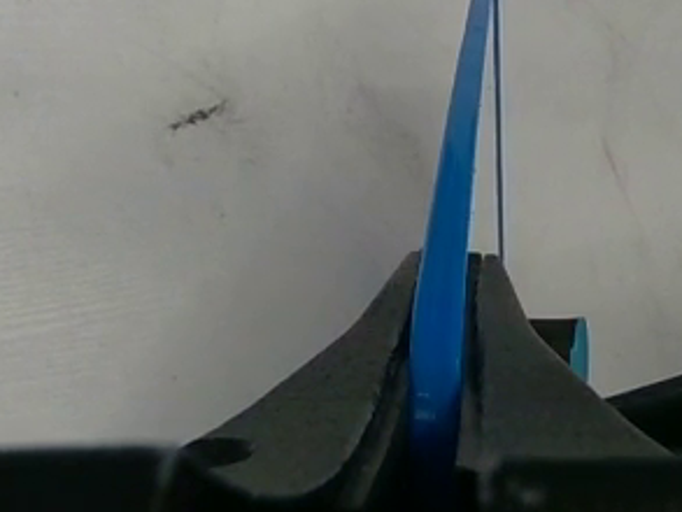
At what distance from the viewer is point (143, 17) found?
410 millimetres

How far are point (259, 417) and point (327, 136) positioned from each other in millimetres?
348

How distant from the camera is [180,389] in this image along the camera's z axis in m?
0.383

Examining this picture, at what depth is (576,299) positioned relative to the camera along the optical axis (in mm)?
459

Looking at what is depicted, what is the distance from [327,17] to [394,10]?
3.8 cm

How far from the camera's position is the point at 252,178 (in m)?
0.412

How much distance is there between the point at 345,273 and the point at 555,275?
0.369 feet

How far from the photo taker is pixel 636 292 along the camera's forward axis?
473 millimetres

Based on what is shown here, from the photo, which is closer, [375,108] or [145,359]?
[145,359]

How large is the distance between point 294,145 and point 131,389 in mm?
126

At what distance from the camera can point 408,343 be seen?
105 mm

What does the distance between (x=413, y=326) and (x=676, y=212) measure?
429 mm

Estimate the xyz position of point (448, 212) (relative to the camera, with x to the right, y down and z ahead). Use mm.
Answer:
(15, -6, 130)

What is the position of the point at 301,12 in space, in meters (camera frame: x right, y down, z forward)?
(-0.019, -0.116, 0.438)

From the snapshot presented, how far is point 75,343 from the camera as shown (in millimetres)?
374

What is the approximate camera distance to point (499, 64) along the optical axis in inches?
18.53

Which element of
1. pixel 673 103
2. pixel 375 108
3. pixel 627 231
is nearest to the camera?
pixel 375 108

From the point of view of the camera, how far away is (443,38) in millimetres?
464

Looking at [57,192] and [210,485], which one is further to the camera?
[57,192]

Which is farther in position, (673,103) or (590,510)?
(673,103)

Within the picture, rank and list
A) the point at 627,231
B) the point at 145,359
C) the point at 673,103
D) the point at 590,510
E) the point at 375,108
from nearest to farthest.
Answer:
the point at 590,510, the point at 145,359, the point at 375,108, the point at 627,231, the point at 673,103

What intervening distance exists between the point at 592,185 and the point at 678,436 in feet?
1.029

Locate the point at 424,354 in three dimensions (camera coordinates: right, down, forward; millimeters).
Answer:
(9, 11, 101)
